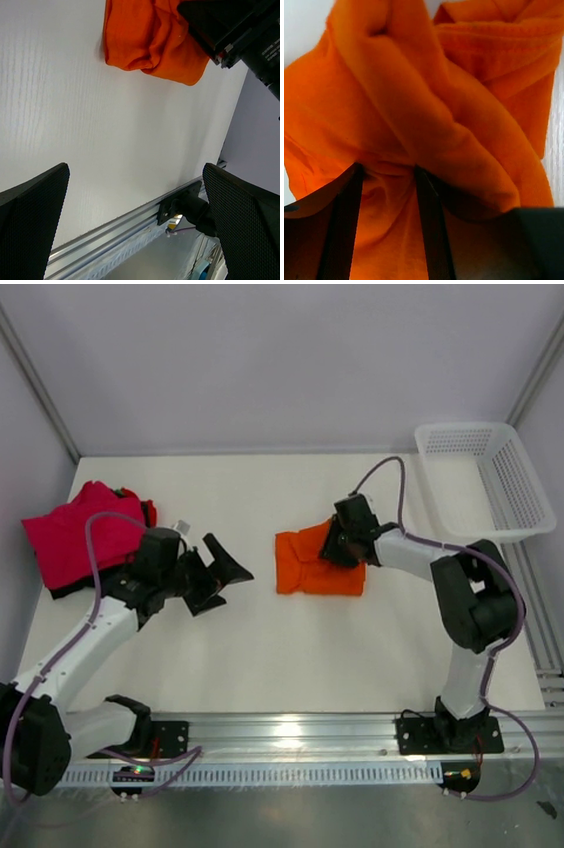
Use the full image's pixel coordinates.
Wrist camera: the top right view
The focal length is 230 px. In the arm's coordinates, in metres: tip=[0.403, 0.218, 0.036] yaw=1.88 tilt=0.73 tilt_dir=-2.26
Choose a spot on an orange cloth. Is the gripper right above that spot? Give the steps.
Orange cloth: pixel (380, 99)
Going straight down, the gripper lands at: (387, 167)
Error right in the image ≈ 0.006 m (as if seen from straight overhead; perspective puts the point's pixel left of the landing spot)
Error up in the image ≈ 0.045 m
Image right, in the arm's axes = (cos(yaw), sin(yaw)) = (cos(1.88), sin(1.88)) = (-0.304, 0.953)
Image up, in the arm's axes = (-sin(yaw), cos(yaw)) = (-0.953, -0.304)
Move = error right × image right + error up × image up = 0.006 × (-0.304, 0.953) + 0.045 × (-0.953, -0.304) = (-0.045, -0.008) m
Goal = tip + move = (0.403, 0.218) + (-0.045, -0.008) = (0.358, 0.210) m
Length of the move = √((-0.045)² + (-0.008)²) = 0.046 m
Lined up (within 0.02 m)? 0.046 ≥ 0.02, so no
